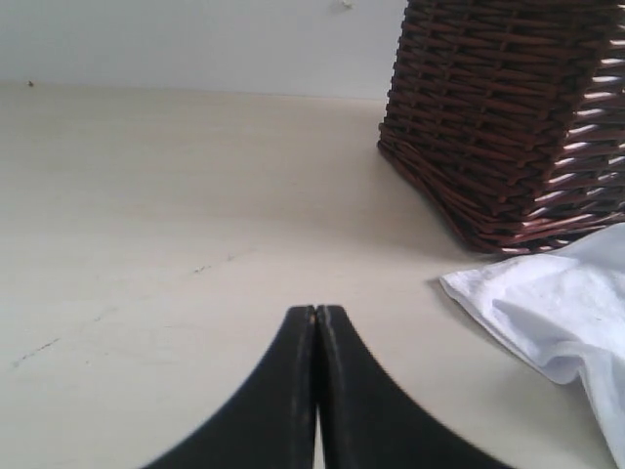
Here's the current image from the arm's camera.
Lateral offset direction of the white T-shirt located at (557, 313) relative to the TCP: left or right? Use a full sentence. Answer: To reach the white T-shirt located at (557, 313), the hand has to go right.
Find the depth of the white T-shirt located at (557, 313). I need it in cm. A rough figure will do. Use a full sentence. Answer: From the lens, the white T-shirt located at (557, 313) is about 37 centimetres away.
